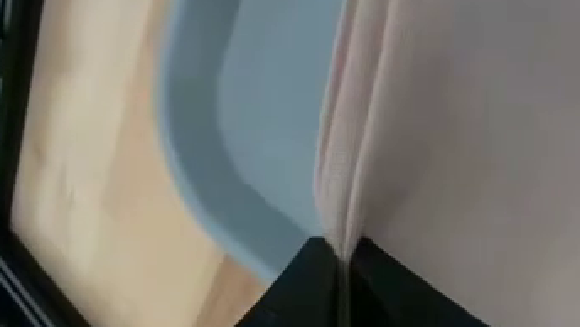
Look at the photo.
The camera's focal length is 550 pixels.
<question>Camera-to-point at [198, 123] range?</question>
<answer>around 262 millimetres</answer>
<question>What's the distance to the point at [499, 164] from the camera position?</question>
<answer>around 171 millimetres</answer>
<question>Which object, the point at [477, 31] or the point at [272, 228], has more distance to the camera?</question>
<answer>the point at [272, 228]</answer>
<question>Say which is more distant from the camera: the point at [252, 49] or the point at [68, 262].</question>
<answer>the point at [68, 262]</answer>
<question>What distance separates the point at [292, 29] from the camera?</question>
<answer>around 227 millimetres</answer>
